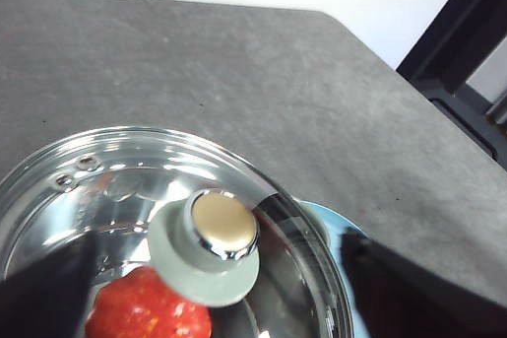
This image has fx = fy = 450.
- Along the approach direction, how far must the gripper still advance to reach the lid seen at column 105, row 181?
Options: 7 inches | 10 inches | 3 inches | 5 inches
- 7 inches
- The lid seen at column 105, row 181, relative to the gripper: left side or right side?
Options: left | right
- left
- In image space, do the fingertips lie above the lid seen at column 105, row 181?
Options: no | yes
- no
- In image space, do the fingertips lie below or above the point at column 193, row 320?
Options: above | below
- above
